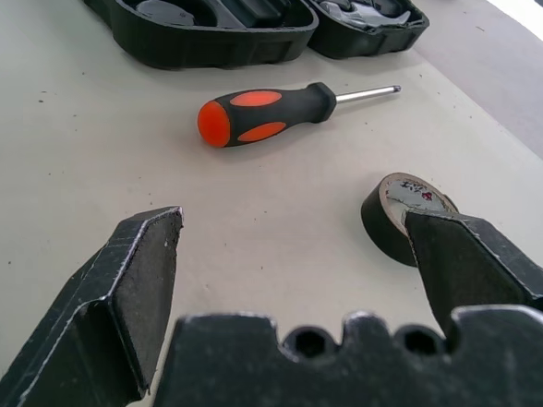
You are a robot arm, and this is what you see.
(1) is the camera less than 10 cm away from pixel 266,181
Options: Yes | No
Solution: No
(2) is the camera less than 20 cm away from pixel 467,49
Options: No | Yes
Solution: No
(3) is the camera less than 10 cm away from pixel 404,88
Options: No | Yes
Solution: No
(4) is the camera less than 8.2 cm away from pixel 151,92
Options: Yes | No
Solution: No
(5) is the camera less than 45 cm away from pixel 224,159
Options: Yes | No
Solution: Yes
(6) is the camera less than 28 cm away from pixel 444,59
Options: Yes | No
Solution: No
